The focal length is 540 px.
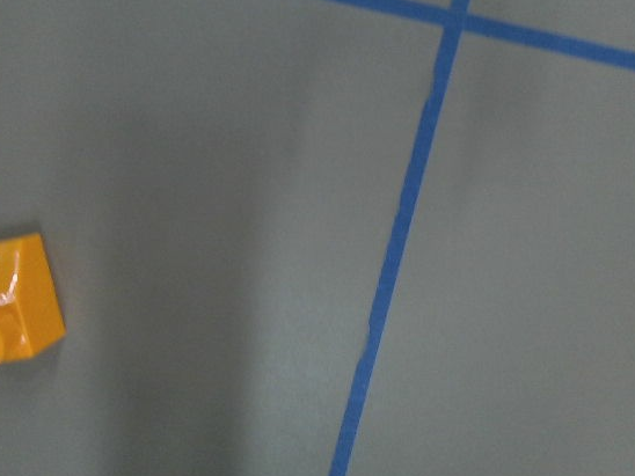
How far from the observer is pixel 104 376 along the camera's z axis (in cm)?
32.6

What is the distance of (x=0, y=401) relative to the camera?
329 millimetres

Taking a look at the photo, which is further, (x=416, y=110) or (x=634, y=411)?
(x=634, y=411)

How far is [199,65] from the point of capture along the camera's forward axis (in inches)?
11.69

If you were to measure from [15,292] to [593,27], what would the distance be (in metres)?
0.346

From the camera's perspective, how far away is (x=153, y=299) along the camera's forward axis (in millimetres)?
318

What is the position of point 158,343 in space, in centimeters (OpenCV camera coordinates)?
(-9.5, 6.3, 32.2)

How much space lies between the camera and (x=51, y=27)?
294 mm

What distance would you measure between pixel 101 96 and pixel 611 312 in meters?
0.320

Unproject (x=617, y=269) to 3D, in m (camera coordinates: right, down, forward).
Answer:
(0.175, 0.018, 0.313)

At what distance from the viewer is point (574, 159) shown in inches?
11.93

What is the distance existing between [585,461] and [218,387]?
22.9 cm

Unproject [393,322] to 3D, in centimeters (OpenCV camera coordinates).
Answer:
(4.5, 5.0, 31.9)

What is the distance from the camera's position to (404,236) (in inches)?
12.24

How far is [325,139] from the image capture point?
303mm

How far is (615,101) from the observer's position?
0.977 ft

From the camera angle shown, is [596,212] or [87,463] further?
[87,463]

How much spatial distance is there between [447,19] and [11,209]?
0.271 metres

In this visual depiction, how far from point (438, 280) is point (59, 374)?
0.767 feet

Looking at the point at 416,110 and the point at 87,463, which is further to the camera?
the point at 87,463

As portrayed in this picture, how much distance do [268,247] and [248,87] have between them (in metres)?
0.092
